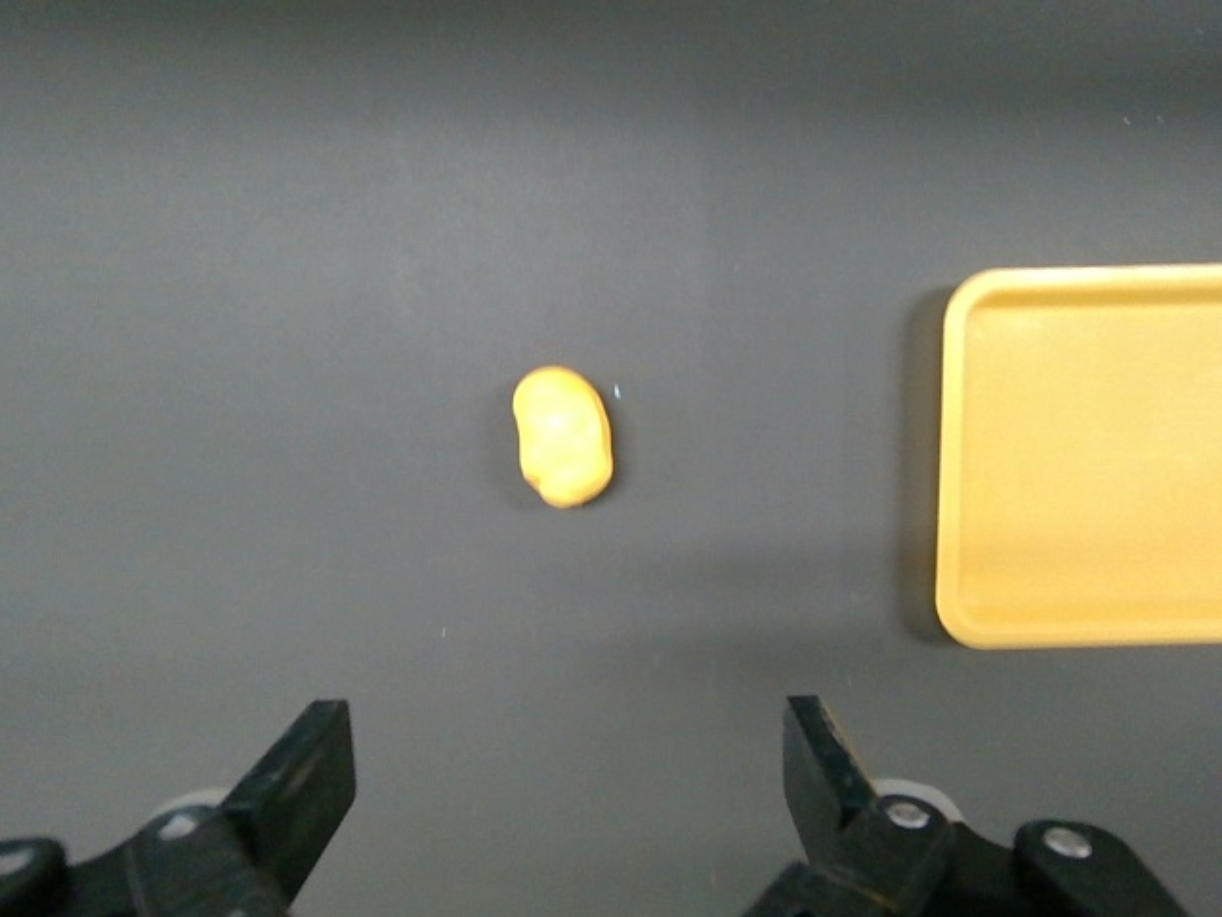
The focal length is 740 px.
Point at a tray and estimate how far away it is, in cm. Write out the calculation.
Position in the image: (1079, 495)
Edges: (1078, 268), (1078, 644)
Span in the image = 644 − 268 = 376 px
Actual span ≈ 26.4 cm
Distance = focal length × actual span / span in the image = 740 × 26.4 / 376 = 52.0 cm
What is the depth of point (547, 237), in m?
0.52
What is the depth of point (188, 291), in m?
0.52
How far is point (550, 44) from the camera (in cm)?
50.2
